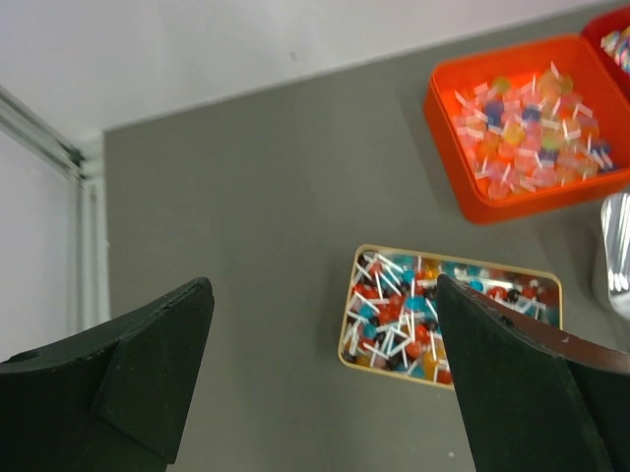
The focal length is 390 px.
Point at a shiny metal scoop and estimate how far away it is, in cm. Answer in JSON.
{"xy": [611, 270], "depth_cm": 35.9}
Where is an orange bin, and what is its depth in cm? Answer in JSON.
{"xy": [574, 56], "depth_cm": 45.3}
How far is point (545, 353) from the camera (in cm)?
7.6
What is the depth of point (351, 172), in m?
0.466
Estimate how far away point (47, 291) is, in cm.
45.5
